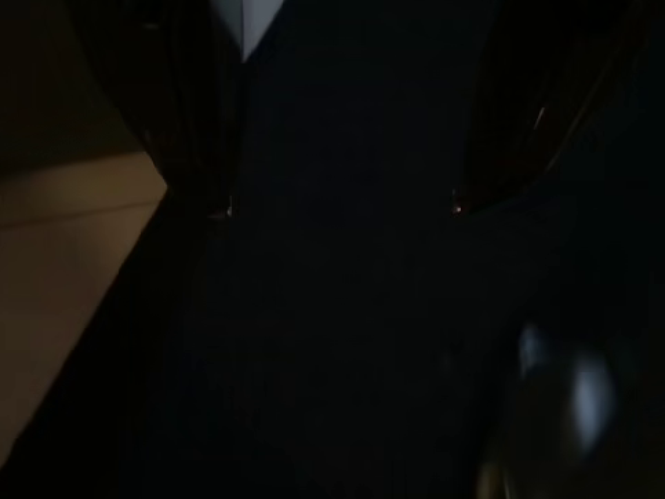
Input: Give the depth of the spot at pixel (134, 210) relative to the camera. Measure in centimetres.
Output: 76 cm
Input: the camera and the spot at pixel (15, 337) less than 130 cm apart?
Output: yes
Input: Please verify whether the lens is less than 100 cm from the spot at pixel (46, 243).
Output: yes
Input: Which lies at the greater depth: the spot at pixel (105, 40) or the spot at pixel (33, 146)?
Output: the spot at pixel (33, 146)
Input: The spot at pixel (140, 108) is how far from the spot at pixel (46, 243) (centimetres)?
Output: 79 cm
